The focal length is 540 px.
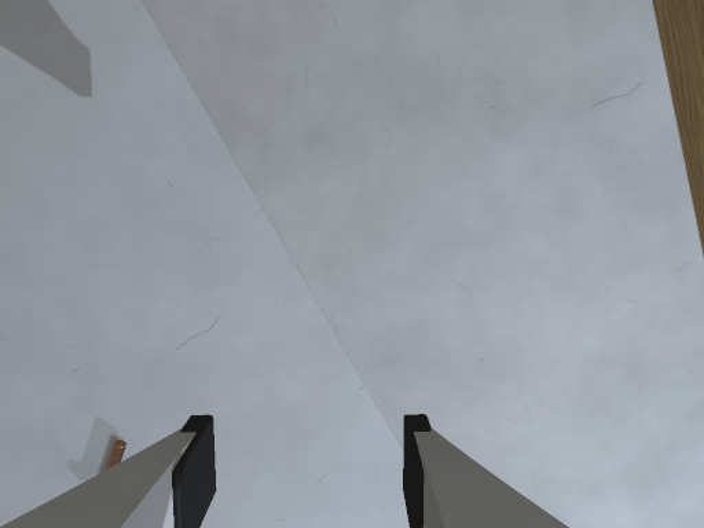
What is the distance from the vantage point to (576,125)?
333mm

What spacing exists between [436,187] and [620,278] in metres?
0.134

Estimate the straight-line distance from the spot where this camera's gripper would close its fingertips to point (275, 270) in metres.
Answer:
0.219

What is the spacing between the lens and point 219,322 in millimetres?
345

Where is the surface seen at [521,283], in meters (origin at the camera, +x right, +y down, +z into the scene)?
(0.109, 0.013, 0.349)

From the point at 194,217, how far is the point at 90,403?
14.0cm

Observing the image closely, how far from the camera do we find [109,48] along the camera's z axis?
12.41 inches

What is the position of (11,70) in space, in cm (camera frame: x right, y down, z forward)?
(-19.7, -11.2, 31.5)

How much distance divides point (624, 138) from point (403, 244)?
151mm

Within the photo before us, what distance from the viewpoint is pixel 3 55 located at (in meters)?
0.314

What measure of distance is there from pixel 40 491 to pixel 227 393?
0.464 ft

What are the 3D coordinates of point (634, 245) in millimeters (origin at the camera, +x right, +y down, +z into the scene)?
(180, -12, 347)

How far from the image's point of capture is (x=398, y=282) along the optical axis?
1.134 feet

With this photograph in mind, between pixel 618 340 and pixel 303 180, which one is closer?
pixel 303 180

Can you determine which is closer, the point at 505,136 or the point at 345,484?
the point at 505,136

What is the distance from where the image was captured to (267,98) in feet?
1.063

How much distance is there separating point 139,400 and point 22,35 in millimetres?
229

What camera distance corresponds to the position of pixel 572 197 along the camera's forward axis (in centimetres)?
34.1

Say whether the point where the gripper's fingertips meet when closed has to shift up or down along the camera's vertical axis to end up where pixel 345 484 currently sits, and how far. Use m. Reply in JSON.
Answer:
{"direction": "down", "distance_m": 0.104}

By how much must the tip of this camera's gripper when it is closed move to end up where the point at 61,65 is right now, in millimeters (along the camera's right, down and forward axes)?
(-159, -160, 188)

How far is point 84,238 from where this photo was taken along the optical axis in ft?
1.092

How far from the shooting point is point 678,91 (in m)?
1.239

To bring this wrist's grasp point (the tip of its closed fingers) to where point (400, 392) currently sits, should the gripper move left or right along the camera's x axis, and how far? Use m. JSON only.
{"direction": "right", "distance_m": 0.042}

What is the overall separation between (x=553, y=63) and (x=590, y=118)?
4.1 centimetres

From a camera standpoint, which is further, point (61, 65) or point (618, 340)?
point (618, 340)
